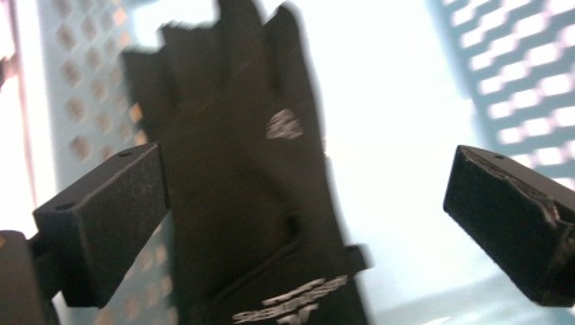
[INFO] camera-to-spot at <396, 233> distance (meters): 0.164
[INFO] range to the spot at <248, 251> (meters): 0.129
[INFO] distance camera to the spot at <278, 239> (meters): 0.131
[INFO] which farther the spot at <240, 54> vs the spot at <44, 136>: spot at <240, 54>
